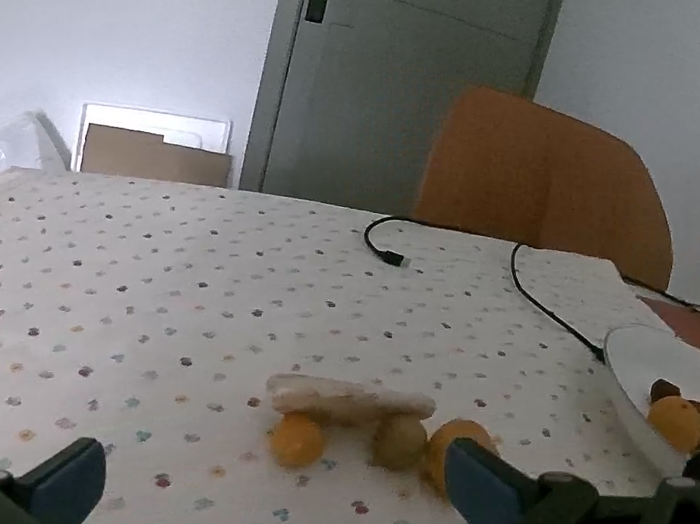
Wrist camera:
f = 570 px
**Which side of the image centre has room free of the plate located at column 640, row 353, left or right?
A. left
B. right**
A. left

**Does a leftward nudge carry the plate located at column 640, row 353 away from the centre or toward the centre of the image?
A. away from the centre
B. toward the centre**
B. toward the centre

